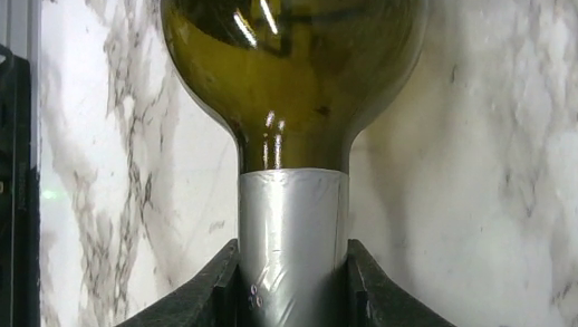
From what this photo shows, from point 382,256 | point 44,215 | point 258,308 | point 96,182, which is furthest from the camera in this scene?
point 44,215

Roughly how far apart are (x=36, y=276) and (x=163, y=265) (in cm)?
11.6

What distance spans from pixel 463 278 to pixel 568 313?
0.030m

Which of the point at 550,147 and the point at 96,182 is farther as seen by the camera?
the point at 96,182

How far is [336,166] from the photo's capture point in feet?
0.401

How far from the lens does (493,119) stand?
0.152 m

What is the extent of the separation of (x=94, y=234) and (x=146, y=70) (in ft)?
0.305

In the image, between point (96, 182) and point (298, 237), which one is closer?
point (298, 237)

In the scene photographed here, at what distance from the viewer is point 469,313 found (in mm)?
144

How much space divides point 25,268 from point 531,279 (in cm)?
28.4

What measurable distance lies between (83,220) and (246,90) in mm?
191

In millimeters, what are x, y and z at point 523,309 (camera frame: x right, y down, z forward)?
(69, 43, 135)

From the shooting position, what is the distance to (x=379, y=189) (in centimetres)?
17.1

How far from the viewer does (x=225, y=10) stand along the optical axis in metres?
0.120

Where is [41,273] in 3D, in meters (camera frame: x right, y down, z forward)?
(-0.145, 0.065, 0.289)

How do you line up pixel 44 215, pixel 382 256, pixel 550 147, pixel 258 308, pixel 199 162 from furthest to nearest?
pixel 44 215 → pixel 199 162 → pixel 382 256 → pixel 550 147 → pixel 258 308

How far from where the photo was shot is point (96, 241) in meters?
0.264

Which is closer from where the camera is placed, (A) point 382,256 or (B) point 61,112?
(A) point 382,256

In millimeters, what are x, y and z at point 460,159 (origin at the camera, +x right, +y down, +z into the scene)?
(56, -1, 156)

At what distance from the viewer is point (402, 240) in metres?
0.162

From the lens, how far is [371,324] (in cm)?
8.3

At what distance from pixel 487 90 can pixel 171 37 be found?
99 millimetres

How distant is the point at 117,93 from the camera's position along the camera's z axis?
27.9 centimetres
